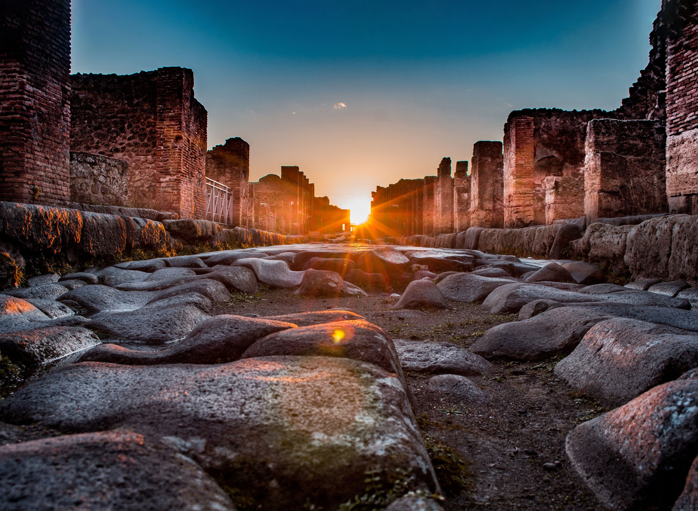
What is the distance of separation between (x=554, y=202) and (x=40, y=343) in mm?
9101

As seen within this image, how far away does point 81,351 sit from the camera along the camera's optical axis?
2188 millimetres

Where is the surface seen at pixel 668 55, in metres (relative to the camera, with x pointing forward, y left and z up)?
(5.54, -4.56, 2.86)

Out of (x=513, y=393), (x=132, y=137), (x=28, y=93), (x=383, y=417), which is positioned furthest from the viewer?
(x=132, y=137)

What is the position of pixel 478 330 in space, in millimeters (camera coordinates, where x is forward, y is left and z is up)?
(2869, -955, -555)

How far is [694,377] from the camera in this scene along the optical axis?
3.89 feet

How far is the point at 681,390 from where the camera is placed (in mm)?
1022

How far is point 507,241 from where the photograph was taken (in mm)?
8109

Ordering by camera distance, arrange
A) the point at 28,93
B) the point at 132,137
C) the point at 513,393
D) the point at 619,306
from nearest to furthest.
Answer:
1. the point at 513,393
2. the point at 619,306
3. the point at 28,93
4. the point at 132,137

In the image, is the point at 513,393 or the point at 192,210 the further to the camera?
the point at 192,210

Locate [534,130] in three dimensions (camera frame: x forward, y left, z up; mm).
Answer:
(10211, -4874, 3299)

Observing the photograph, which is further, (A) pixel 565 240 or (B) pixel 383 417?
(A) pixel 565 240

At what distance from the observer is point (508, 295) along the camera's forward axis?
10.8 feet

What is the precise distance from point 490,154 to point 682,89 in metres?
6.91

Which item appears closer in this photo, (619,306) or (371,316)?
(619,306)

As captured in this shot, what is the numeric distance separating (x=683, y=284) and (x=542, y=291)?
1.19 metres

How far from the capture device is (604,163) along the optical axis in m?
6.16

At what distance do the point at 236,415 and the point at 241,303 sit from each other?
3.03 m

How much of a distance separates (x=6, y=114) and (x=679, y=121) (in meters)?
9.07

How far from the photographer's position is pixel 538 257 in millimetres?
6594

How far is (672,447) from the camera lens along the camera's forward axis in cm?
94

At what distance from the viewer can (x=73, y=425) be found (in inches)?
39.8

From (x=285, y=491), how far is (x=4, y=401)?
984mm
